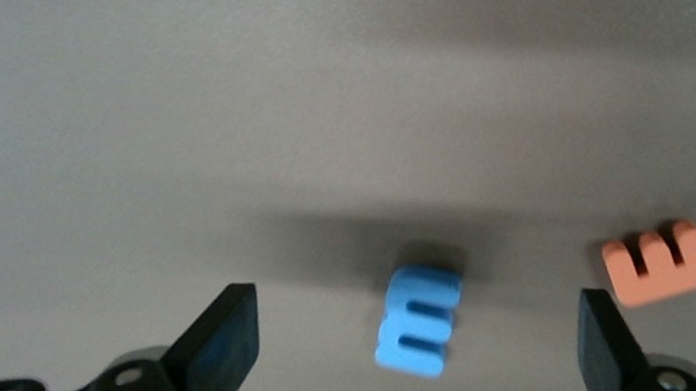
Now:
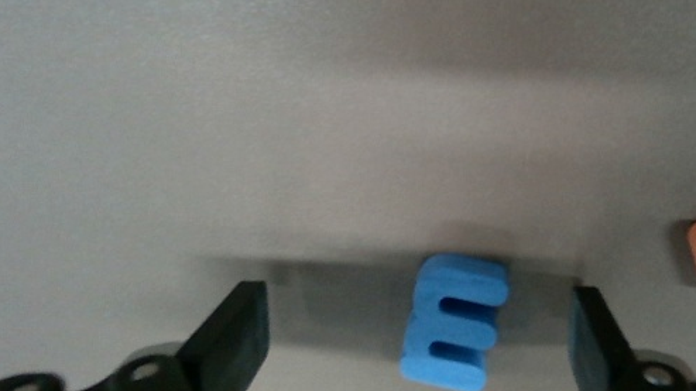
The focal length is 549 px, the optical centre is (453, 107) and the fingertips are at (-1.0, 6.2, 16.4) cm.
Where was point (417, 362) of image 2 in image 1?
[388, 351]
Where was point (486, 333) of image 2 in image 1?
[443, 329]
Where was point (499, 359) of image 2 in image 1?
[453, 348]
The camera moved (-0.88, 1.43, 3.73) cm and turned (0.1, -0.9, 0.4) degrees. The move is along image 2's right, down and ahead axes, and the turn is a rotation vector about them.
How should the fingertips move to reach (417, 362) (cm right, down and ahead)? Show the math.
Same point in image 1: (388, 351)
Lens distortion: small
With the camera's turn undone = (388, 351) rotated by (-0.1, 0.9, -0.4) degrees = (398, 352)
Shift in x = 398 - 417 = -19 px
Pixels from centre = 398 - 453 = -55 px
Depth = (focal length * move right - pixels from centre * move ahead) / shift = (549 * (-0.88) - (-55) * 3.73) / (-19) = (-483.12 - (-205.15)) / (-19) = -277.97 / (-19) = 14.6 cm
Right of the camera = (x - centre x) * depth / focal length = (417 - 453) * 14.6 / 549 = -1.0 cm
Down from the camera = (y - centre y) * depth / focal length = (362 - 107) * 14.6 / 549 = 6.8 cm
Offset = (right, down, depth) - fingertips = (-1.0, 6.8, 14.6) - (-1.0, 6.2, 16.4) = (0.0, 0.6, -1.8) cm
Is that point where the fingertips would close? yes
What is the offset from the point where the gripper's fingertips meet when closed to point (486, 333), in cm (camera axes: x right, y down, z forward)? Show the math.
Same point in image 1: (443, 329)
Lens distortion: small
With the camera's turn undone = (443, 329) rotated by (-0.1, 0.9, -0.4) degrees = (453, 330)
Shift in x = 453 - 486 = -33 px
Pixels from centre = 453 - 453 = 0 px
Depth = (focal length * move right - pixels from centre * move ahead) / shift = (549 * (-0.88) - 0 * 3.73) / (-33) = (-483.12 - 0) / (-33) = -483.12 / (-33) = 14.6 cm
Right of the camera = (x - centre x) * depth / focal length = (486 - 453) * 14.6 / 549 = 0.9 cm
Down from the camera = (y - centre y) * depth / focal length = (333 - 107) * 14.6 / 549 = 6.0 cm
Offset = (right, down, depth) - fingertips = (0.9, 6.0, 14.6) - (-1.0, 6.2, 16.4) = (1.9, -0.2, -1.8) cm
Is that point where the fingertips would close? yes
